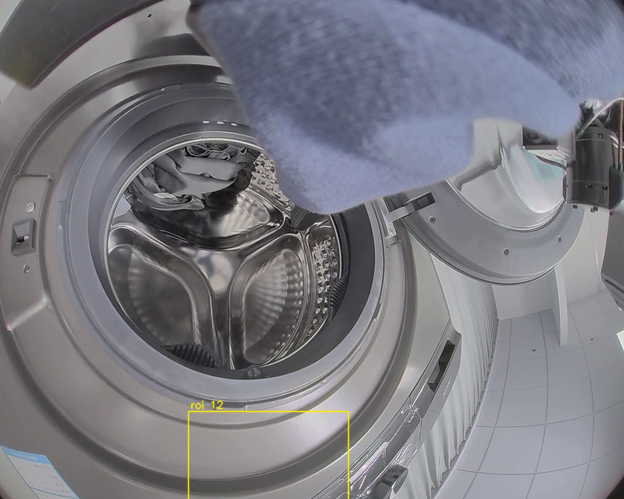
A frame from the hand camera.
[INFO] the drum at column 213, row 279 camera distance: 37.7 cm
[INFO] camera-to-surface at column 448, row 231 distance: 24.6 cm
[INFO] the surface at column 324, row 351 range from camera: 16.2 cm
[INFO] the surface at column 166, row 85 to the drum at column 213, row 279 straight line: 34.2 cm
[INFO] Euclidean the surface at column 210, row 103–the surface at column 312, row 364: 29.5 cm
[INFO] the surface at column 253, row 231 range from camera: 48.2 cm
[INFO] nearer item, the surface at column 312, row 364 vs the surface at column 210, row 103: the surface at column 312, row 364
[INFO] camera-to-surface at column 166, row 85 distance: 13.4 cm
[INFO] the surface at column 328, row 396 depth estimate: 15.3 cm
